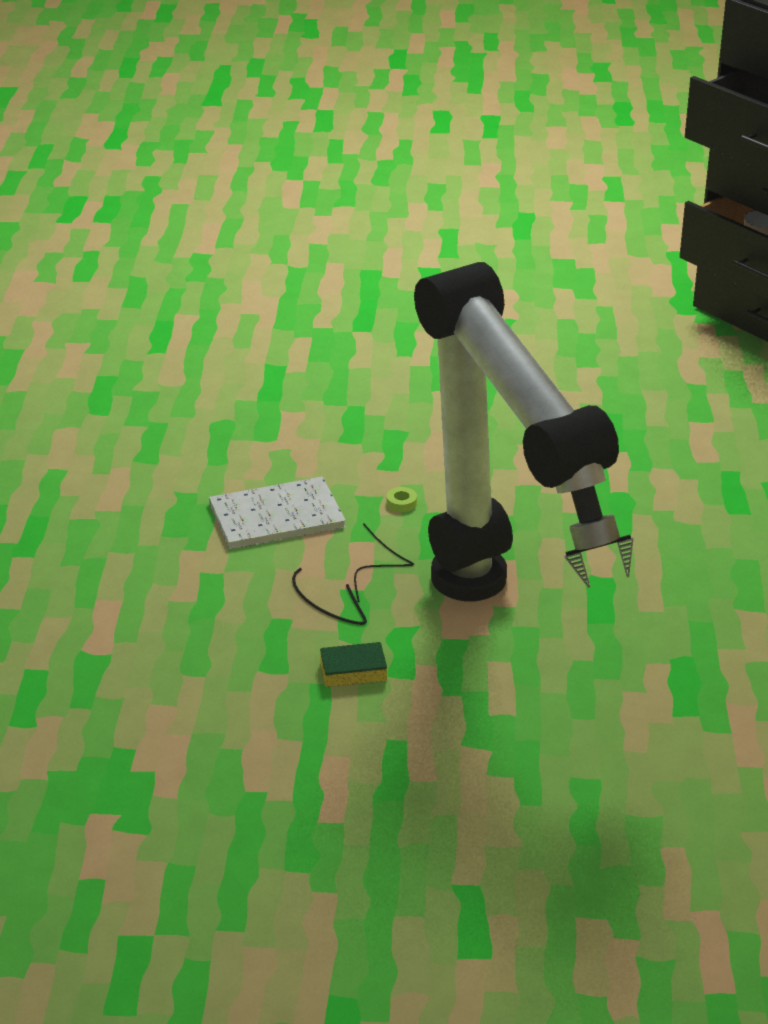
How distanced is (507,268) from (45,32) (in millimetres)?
2002

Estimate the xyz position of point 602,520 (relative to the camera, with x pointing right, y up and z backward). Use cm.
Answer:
(36.1, -1.4, -322.5)

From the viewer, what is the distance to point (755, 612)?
3631 millimetres

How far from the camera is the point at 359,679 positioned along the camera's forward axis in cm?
345.5

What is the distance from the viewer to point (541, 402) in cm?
325.1

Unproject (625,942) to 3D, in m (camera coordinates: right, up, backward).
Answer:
(0.368, -0.655, -2.971)

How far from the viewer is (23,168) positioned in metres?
5.166

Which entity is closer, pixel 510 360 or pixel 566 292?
pixel 510 360

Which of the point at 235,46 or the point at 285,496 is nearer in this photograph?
the point at 285,496

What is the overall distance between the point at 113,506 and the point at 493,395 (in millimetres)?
886

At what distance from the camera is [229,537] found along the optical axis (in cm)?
378.9

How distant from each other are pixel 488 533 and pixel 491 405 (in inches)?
26.34

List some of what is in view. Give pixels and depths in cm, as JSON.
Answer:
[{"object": "sponge", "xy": [353, 664], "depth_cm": 345.3}]

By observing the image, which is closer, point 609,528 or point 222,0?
point 609,528

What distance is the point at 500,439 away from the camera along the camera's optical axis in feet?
13.473

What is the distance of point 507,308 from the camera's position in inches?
179.56

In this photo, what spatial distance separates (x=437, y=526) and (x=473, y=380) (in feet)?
1.039

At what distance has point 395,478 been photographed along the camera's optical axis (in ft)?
13.082
